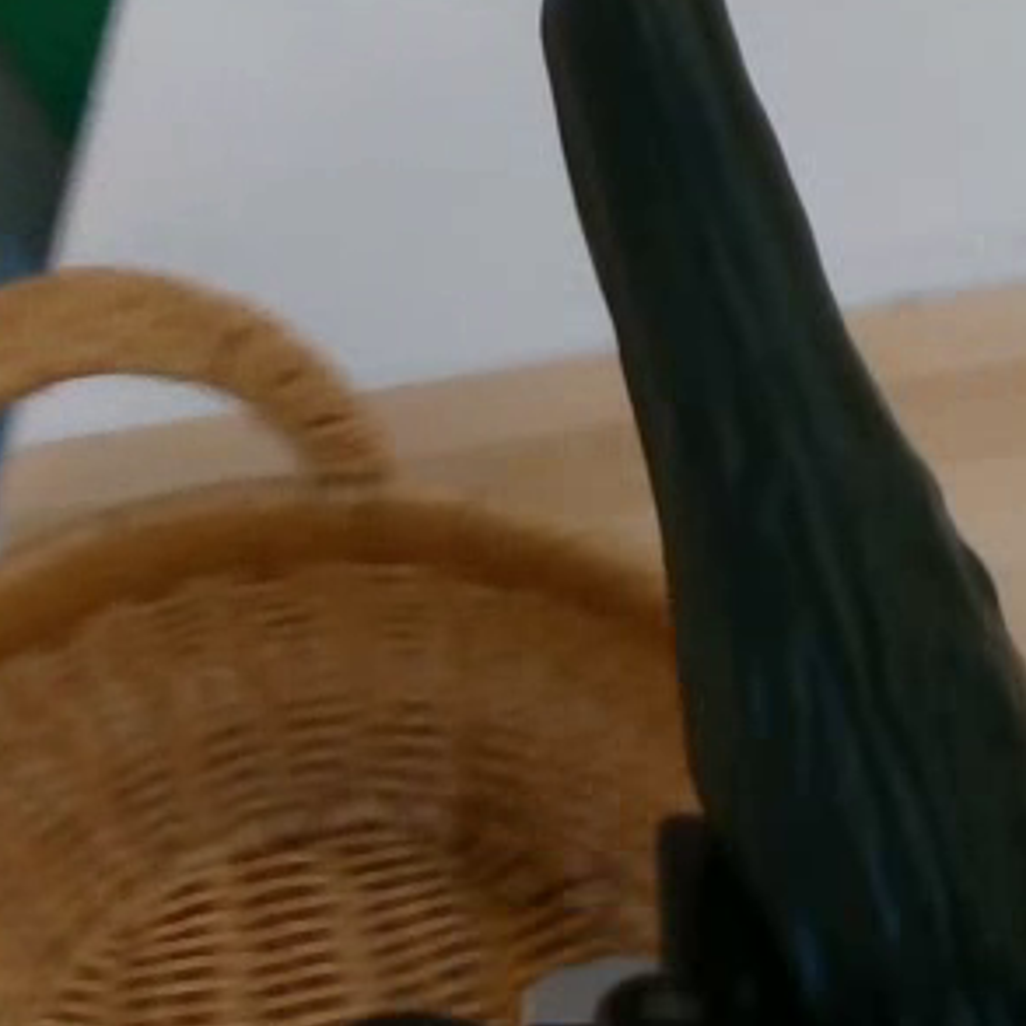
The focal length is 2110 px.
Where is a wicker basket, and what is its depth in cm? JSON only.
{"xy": [176, 789], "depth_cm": 45.8}
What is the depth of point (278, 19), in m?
0.605
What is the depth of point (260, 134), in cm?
58.7
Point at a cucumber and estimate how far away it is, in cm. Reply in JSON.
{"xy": [870, 744], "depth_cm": 16.0}
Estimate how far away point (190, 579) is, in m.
0.445
